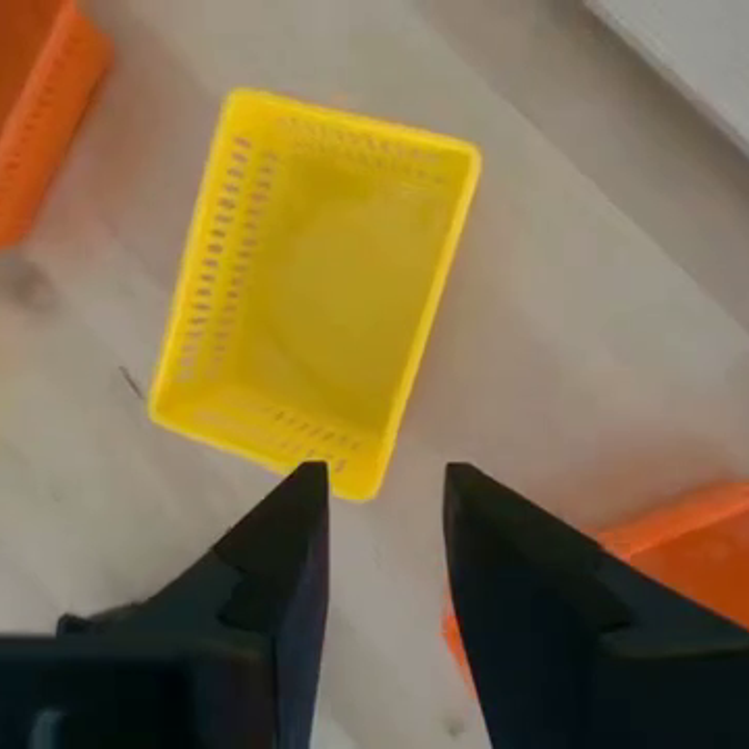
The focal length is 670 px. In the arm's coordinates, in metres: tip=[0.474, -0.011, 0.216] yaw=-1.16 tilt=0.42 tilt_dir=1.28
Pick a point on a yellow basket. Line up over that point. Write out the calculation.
Yellow basket: pixel (317, 300)
Going straight down, the gripper lands at: (505, 374)
Error right in the picture ≈ -0.092 m
Error up in the picture ≈ 0.035 m
Picture right, in the arm's axes = (cos(yaw), sin(yaw)) = (cos(-1.16), sin(-1.16)) = (0.399, -0.917)
Picture up, in the arm's axes = (-sin(yaw), cos(yaw)) = (0.917, 0.399)
Move = error right · picture right + error up · picture up = -0.092 · (0.399, -0.917) + 0.035 · (0.917, 0.399) = (-0.005, 0.098) m
New position = tip + move = (0.474, -0.011) + (-0.005, 0.098) = (0.469, 0.087) m
Length of the move = √((-0.005)² + 0.098²) = 0.098 m
Lined up already (within 0.02 m)? 0.098 ≥ 0.02, so no
